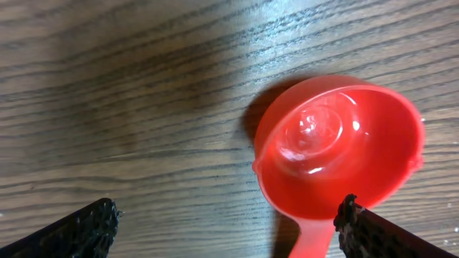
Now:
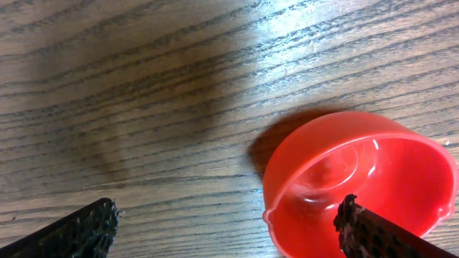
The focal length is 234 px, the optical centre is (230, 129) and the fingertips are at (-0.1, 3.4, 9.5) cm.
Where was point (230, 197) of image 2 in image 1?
[226, 169]
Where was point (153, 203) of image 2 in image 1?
[157, 175]
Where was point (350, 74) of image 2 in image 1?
[333, 56]
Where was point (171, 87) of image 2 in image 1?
[174, 66]
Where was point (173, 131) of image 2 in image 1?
[175, 107]
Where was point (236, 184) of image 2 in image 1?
[232, 157]
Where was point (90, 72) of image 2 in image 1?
[103, 53]
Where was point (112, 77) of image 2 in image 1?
[122, 57]
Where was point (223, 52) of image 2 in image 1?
[220, 35]
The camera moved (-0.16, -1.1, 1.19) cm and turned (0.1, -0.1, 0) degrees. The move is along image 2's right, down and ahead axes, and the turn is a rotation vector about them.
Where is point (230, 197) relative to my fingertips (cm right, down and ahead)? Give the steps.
Same point in image 1: (226, 169)
Lens distortion: small
Without the rotation = (226, 169) rotated by (-0.1, 0.1, 0) degrees = (226, 169)
Disparity in y = 169 - 197 = -28 px
Pixels from centre = 169 - 129 = 40 px
Depth = (focal length × move down - pixels from centre × move ahead) / disparity = (234 × (-1.1) - 40 × 1.19) / (-28) = (-257.4 - 47.6) / (-28) = -305 / (-28) = 10.9 cm
Right of the camera = (x - centre x) × depth / focal length = (230 - 230) × 10.9 / 234 = 0.0 cm
Down from the camera = (y - centre y) × depth / focal length = (197 - 129) × 10.9 / 234 = 3.2 cm
Offset = (right, down, depth) - fingertips = (0.0, 3.2, 10.9) - (-0.1, 3.4, 9.5) = (0.1, -0.2, 1.4) cm
Is that point where the fingertips would close? maybe
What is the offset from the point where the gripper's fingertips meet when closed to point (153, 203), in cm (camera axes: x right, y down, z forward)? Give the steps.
Same point in image 1: (157, 175)
Lens distortion: small
Without the rotation = (157, 175) rotated by (-0.1, 0.1, 0) degrees = (157, 175)
Disparity in y = 175 - 203 = -28 px
Pixels from centre = 175 - 129 = 46 px
Depth = (focal length × move down - pixels from centre × move ahead) / disparity = (234 × (-1.1) - 46 × 1.19) / (-28) = (-257.4 - 54.74) / (-28) = -312.14 / (-28) = 11.1 cm
Right of the camera = (x - centre x) × depth / focal length = (153 - 230) × 11.1 / 234 = -3.7 cm
Down from the camera = (y - centre y) × depth / focal length = (203 - 129) × 11.1 / 234 = 3.5 cm
Offset = (right, down, depth) - fingertips = (-3.7, 3.5, 11.1) - (-0.1, 3.4, 9.5) = (-3.6, 0.1, 1.6) cm
Is that point where the fingertips would close? maybe
